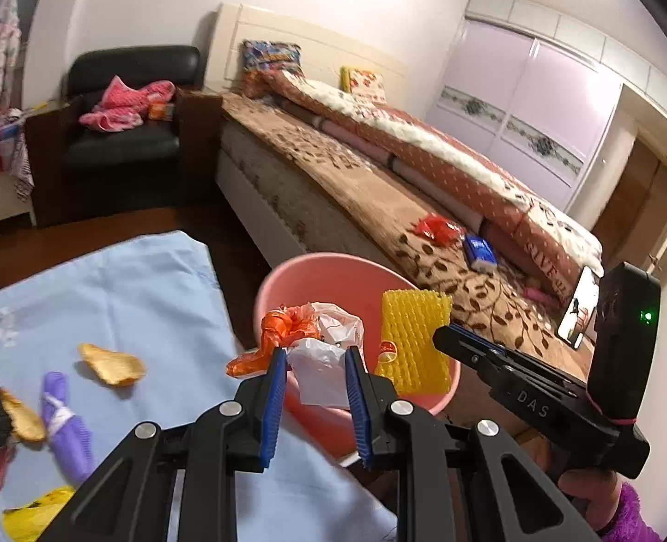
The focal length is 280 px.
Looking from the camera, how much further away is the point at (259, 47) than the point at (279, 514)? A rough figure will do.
That's about 112 cm.
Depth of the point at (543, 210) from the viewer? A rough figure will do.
The point at (543, 210) sits about 51 cm away.
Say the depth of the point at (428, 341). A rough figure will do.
It's roughly 20 cm from the lens.
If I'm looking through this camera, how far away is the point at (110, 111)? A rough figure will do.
Approximately 85 cm.
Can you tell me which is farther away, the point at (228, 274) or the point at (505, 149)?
The point at (505, 149) is the more distant one.
